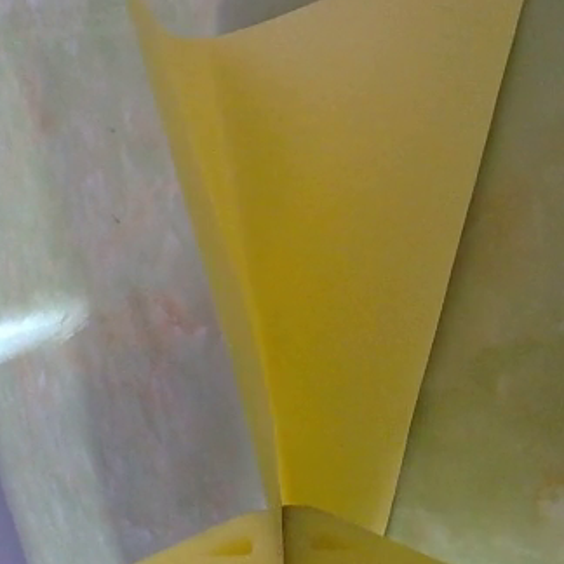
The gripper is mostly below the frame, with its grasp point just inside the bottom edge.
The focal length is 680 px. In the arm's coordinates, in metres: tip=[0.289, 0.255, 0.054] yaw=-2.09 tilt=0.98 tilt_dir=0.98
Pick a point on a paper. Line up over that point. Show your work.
Paper: pixel (328, 126)
Going straight down, the gripper lands at: (485, 437)
Gap right in the picture ≈ -0.032 m
Gap up in the picture ≈ 0.048 m
Picture right, in the arm's axes = (cos(yaw), sin(yaw)) = (cos(-2.09), sin(-2.09)) = (-0.496, -0.868)
Picture up, in the arm's axes = (-sin(yaw), cos(yaw)) = (0.868, -0.496)
Move = gap right · picture right + gap up · picture up = -0.032 · (-0.496, -0.868) + 0.048 · (0.868, -0.496) = (0.058, 0.004) m
Target = tip + move = (0.289, 0.255) + (0.058, 0.004) = (0.347, 0.259) m
Distance to move = √(0.058² + 0.004²) = 0.058 m
Lined up before the move (within 0.02 m)? 0.058 ≥ 0.02, so no
